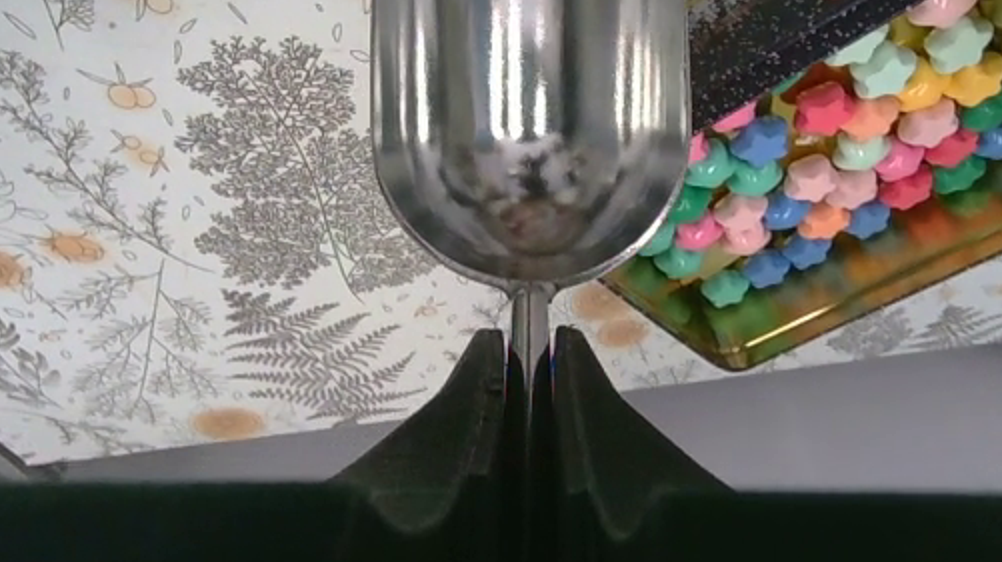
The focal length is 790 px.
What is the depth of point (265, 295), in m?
0.372
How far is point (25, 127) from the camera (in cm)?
27.5
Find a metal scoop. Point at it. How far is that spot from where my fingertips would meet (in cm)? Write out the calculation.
Where the fingertips would meet: pixel (533, 334), depth ≈ 14.9 cm
Metal scoop: pixel (533, 125), depth ≈ 12.9 cm
Forward = object depth - fingertip depth = 12.9 - 14.9 = -2.0 cm
Right of the fingertips ≈ 0.0 cm
Down from the fingertips ≈ -3.7 cm
Distance = √(forward² + right² + down²) = √((-2.0)² + 0.0² + (-3.7)²) = 4.2 cm
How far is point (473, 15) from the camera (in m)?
0.129
